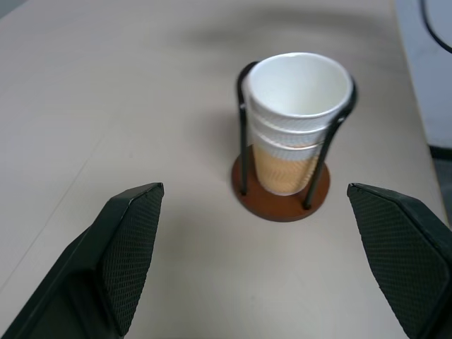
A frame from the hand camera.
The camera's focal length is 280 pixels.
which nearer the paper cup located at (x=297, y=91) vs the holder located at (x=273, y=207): paper cup
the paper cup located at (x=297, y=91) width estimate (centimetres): 7.3
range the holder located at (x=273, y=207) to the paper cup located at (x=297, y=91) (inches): 4.4
